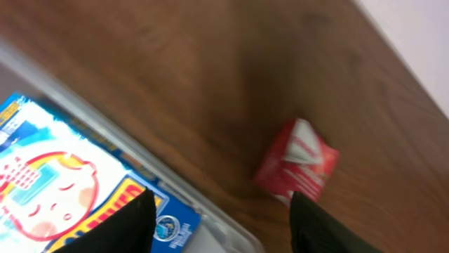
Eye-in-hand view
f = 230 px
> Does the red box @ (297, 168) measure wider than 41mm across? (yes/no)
Yes
